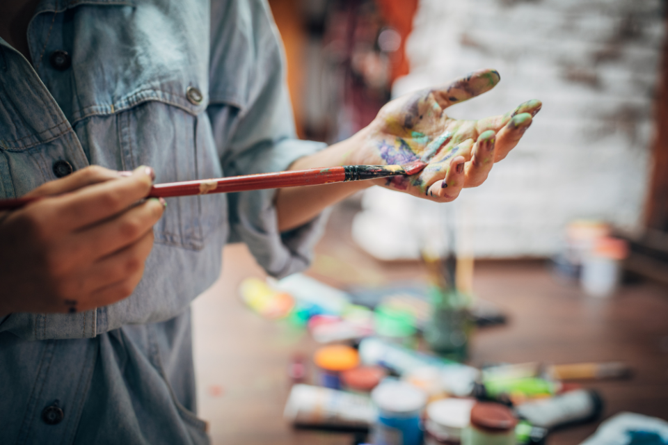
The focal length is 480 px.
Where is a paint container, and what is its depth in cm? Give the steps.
Pixel: (328, 408)
Opposite edges: (286, 403), (376, 414)
Apparent size = √((376 - 286)² + (414 - 403)²) = 91 px
Physical size ≈ 12.3 cm
Distance from the camera = focal length · physical size / apparent size = 480 · 12.3 / 91 = 64.9 cm
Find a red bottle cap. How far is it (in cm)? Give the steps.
Pixel: (492, 417)
Opposite edges: (471, 412), (516, 422)
Apparent size = √((516 - 471)² + (422 - 412)²) = 46 px
Physical size ≈ 5.1 cm
Distance from the camera = focal length · physical size / apparent size = 480 · 5.1 / 46 = 53.2 cm
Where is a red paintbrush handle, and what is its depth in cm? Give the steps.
Pixel: (251, 182)
Opposite edges: (149, 193), (344, 174)
Apparent size = √((344 - 149)² + (193 - 174)²) = 196 px
Physical size ≈ 16.6 cm
Distance from the camera = focal length · physical size / apparent size = 480 · 16.6 / 196 = 40.7 cm
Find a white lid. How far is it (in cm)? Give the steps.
Pixel: (398, 397)
Opposite edges: (371, 393), (426, 400)
Apparent size = √((426 - 371)² + (400 - 393)²) = 55 px
Physical size ≈ 6.8 cm
Distance from the camera = focal length · physical size / apparent size = 480 · 6.8 / 55 = 59.3 cm
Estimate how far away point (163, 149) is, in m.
0.480
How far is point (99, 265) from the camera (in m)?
0.355
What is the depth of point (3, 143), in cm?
41.9
